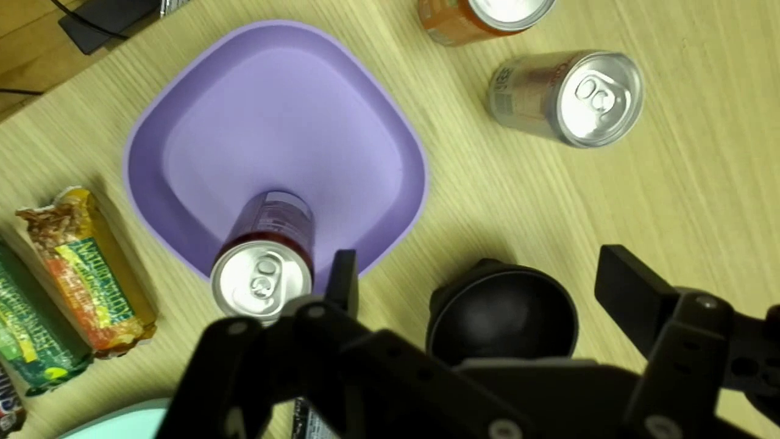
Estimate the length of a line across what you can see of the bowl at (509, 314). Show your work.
Physical span ≈ 11.2 cm
Edges: (430, 315), (573, 303)
Apparent span = √((573 - 430)² + (315 - 303)²) = 144 px
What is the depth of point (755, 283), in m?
0.446
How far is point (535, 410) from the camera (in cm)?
8.1
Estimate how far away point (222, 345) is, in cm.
9.8
